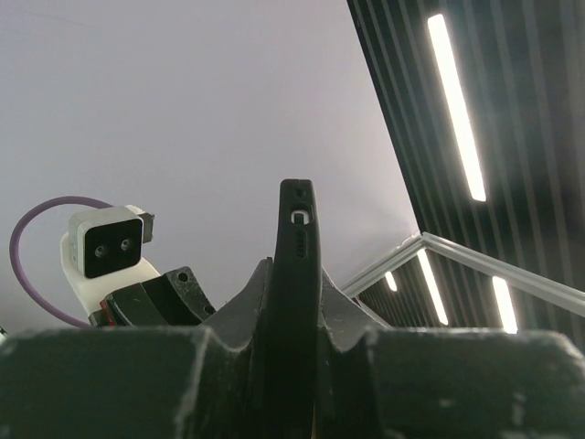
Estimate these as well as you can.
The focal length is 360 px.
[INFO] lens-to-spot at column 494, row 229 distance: 2.34 m
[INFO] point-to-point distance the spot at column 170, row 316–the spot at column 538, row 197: 2.21 m
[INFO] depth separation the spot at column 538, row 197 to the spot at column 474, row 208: 0.50 m
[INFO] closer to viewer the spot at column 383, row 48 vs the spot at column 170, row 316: the spot at column 170, row 316
